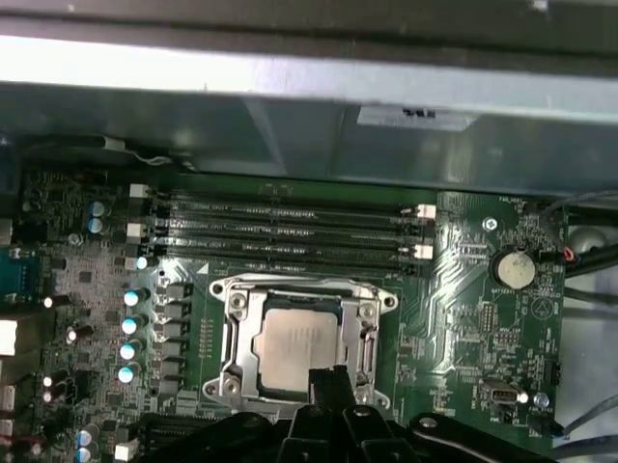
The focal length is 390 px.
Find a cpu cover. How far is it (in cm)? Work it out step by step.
Position in the image: (237, 340)
Opposite edges: (225, 343), (376, 352)
Span in pixels = sqrt((376 - 225)**2 + (352 - 343)**2) = 151 px
Physical span ~ 8.1 cm
Depth = focal length * physical span / span in pixels = 390 * 8.1 / 151 = 20.9 cm
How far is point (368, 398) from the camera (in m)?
0.204
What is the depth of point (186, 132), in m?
0.144
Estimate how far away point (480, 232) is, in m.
0.210
